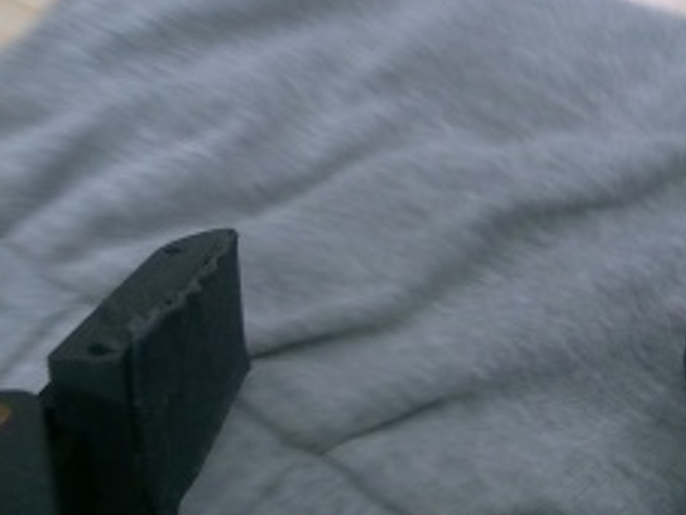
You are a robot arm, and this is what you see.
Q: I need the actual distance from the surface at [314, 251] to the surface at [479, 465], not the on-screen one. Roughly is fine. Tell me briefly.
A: Close to 0.04m.
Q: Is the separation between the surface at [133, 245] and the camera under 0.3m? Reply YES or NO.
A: YES.
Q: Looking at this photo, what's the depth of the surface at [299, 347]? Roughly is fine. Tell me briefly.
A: About 0.10m.
